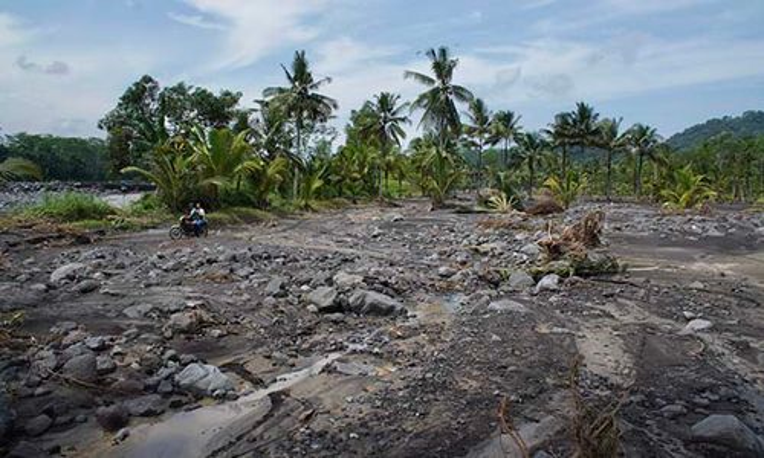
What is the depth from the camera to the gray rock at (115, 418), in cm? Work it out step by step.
Opposite edges: (95, 417), (130, 417)
Real size parallel to the image plane ≈ 36.7 cm
Size in pixels = 130 - 95 = 35 px
Focal length ≈ 650 px
Distance from the camera = focal length · real size / size in pixels = 650 · 36.7 / 35 = 681.6 cm
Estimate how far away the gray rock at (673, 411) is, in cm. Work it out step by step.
Opposite edges: (661, 414), (684, 407)
Real size parallel to the image plane ≈ 26.9 cm
Size in pixels = √((684 - 661)² + (414 - 407)²) = 24 px
Distance from the camera = focal length · real size / size in pixels = 650 · 26.9 / 24 = 728.5 cm
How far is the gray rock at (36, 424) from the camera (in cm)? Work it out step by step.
Opposite edges: (25, 432), (52, 418)
Real size parallel to the image plane ≈ 31.2 cm
Size in pixels = √((52 - 25)² + (432 - 418)²) = 30 px
Distance from the camera = focal length · real size / size in pixels = 650 · 31.2 / 30 = 676.0 cm
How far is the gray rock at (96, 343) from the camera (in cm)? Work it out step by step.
Opposite edges: (84, 344), (107, 342)
Real size parallel to the image plane ≈ 30.9 cm
Size in pixels = √((107 - 84)² + (344 - 342)²) = 23 px
Distance from the camera = focal length · real size / size in pixels = 650 · 30.9 / 23 = 873.3 cm
